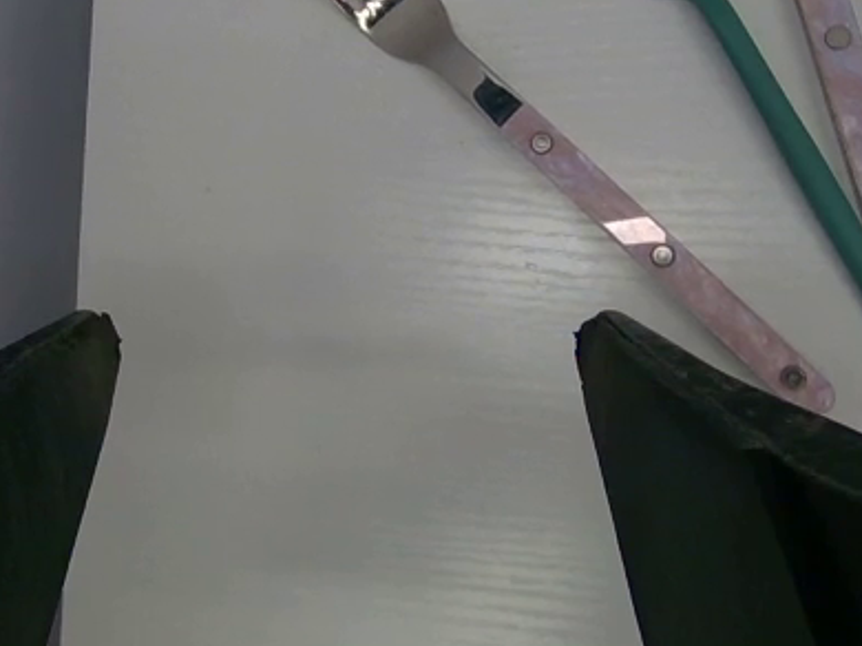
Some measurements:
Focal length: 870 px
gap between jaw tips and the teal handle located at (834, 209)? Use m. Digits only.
0.150
